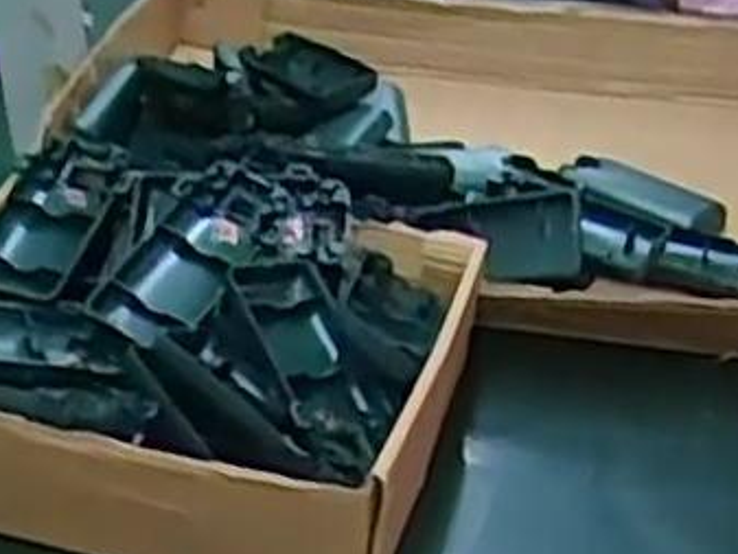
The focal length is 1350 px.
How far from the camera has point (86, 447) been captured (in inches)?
18.49

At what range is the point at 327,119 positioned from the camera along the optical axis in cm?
76.8

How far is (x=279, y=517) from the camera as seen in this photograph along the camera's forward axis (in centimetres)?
46.3

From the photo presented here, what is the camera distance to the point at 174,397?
49.8 cm

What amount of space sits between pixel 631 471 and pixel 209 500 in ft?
0.650

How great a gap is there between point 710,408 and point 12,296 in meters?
0.317

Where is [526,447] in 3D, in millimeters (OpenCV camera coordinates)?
(69, 75, 585)

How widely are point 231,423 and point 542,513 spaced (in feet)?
0.475

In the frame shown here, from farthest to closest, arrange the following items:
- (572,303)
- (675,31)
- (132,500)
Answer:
(675,31)
(572,303)
(132,500)

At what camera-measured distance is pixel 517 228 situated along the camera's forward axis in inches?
24.84

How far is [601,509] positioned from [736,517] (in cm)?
5.5

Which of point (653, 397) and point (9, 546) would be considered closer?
point (9, 546)

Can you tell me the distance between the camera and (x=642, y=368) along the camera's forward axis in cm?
64.4

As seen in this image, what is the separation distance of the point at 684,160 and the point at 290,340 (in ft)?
1.509

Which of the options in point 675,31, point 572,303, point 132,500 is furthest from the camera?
point 675,31

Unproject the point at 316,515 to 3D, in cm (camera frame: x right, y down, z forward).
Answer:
(-1.8, 8.2, 46.0)

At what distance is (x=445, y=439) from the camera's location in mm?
583

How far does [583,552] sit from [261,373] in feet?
0.481

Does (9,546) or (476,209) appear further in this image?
(476,209)

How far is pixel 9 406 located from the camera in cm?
47.3

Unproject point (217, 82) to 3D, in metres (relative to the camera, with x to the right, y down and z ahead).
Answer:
(-0.082, -0.105, 0.737)

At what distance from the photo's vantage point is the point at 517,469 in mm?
573
